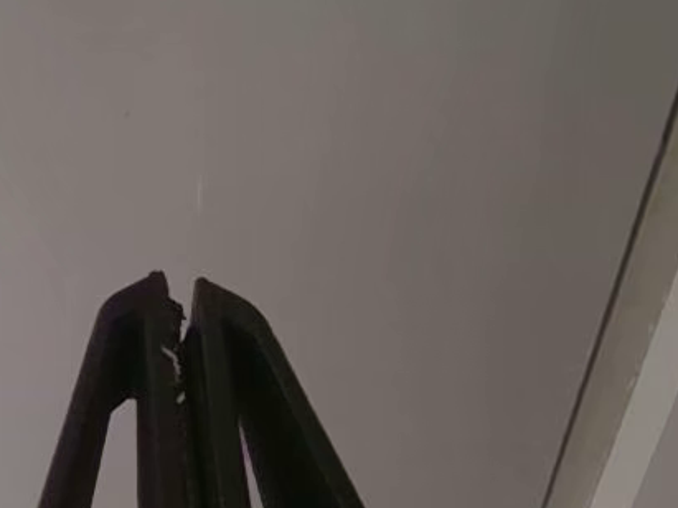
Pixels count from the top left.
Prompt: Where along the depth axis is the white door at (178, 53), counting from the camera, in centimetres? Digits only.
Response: 55.0

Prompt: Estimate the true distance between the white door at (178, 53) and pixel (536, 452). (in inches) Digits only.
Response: 15.0

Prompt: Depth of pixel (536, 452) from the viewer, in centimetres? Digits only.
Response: 76.3

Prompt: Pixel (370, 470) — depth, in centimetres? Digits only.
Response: 75.0

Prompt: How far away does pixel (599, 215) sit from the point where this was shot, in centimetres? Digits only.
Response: 65.4

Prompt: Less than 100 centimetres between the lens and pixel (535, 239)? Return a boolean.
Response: true

